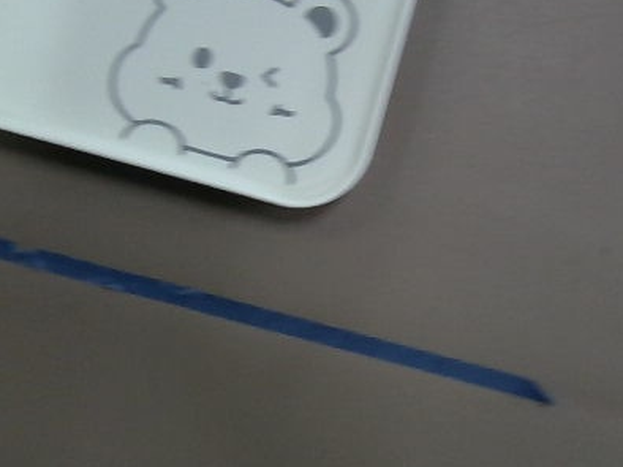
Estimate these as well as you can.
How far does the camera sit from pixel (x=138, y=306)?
0.360 meters
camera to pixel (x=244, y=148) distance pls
0.362 meters
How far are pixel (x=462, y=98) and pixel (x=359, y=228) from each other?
0.083 meters
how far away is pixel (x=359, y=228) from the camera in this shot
0.361 meters
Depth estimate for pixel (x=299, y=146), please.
0.361 meters
